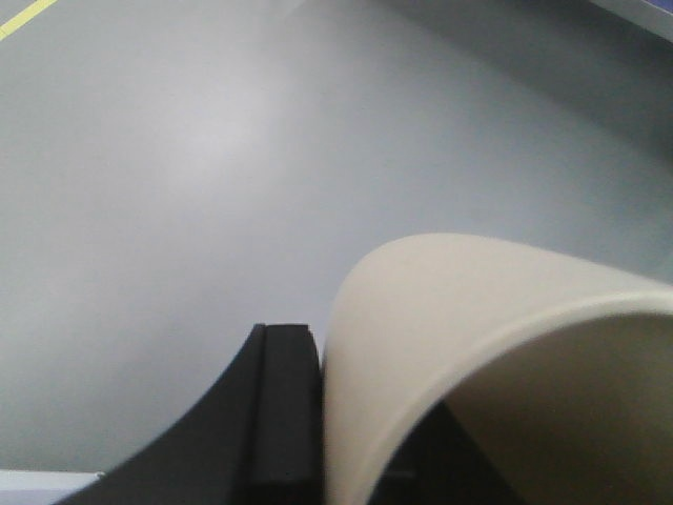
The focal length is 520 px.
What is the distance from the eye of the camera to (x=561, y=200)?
1301 millimetres

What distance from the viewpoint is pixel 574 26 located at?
1.560 metres

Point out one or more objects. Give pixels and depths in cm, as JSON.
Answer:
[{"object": "cream cup", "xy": [463, 316], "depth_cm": 9.4}]

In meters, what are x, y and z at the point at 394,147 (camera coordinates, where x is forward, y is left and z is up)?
(1.398, -0.184, 0.217)

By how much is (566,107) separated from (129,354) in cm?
127.9

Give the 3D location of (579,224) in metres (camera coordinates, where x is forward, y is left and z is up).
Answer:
(1.270, -0.613, 0.009)

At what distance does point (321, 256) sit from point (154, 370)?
0.459 meters

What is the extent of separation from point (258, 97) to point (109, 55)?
1.641ft

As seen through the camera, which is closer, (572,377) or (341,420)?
(341,420)

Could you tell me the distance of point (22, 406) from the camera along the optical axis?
1.135 meters

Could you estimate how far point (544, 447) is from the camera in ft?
0.477

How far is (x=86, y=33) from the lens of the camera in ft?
5.401

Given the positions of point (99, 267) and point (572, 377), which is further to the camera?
point (99, 267)

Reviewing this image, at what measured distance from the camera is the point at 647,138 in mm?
1372

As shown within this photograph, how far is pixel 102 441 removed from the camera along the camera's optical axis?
1.061 meters

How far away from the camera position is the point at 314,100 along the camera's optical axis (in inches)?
58.49

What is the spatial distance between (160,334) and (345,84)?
84.8cm
